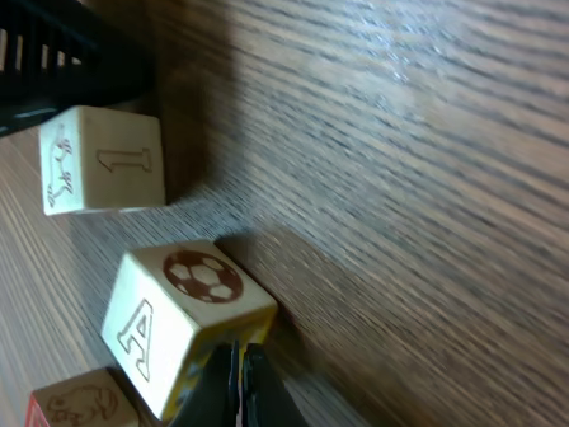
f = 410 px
Between point x=247, y=14 and point x=497, y=169, what's closest to the camera? Reply in plain English.
Going with point x=497, y=169.
What's the distance to point x=499, y=300 from the camera position? Use centimetres. Reply in plain English.
Roughly 8 cm from the viewpoint.
Is it the case that point x=272, y=159 lies farther from the camera than point x=429, y=31? Answer yes or no.
Yes
What's the depth to point x=502, y=22? Use centimetres. Reply in plain English.
Maybe 8 cm.
How far from the camera would you say point x=447, y=165 is? Use centimetres. Reply in plain English.
Roughly 8 cm.
